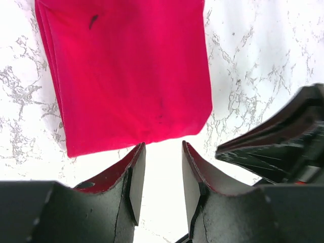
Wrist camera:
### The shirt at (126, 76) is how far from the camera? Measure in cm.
I'd say 25.3 cm.

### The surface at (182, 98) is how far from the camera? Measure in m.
Close to 0.280 m.

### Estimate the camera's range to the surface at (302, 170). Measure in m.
0.194 m from the camera.

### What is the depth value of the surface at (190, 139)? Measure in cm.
About 33.6 cm from the camera.

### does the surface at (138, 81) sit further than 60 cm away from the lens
Nope

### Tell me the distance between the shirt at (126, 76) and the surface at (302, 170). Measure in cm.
About 22.1 cm, straight-line.

